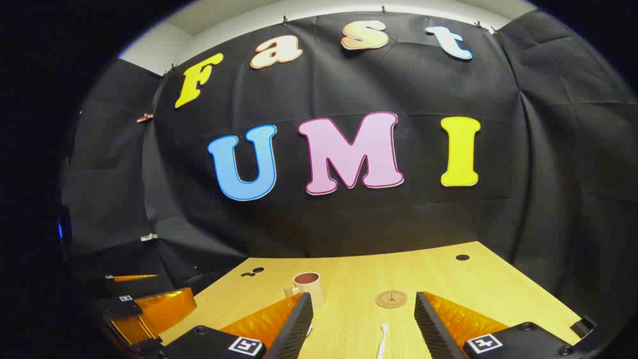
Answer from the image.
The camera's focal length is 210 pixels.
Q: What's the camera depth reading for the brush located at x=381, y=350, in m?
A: 0.254
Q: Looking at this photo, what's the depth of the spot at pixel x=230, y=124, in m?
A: 0.773
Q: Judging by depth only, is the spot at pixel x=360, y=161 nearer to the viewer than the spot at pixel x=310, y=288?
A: No
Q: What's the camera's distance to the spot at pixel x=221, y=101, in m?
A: 0.769
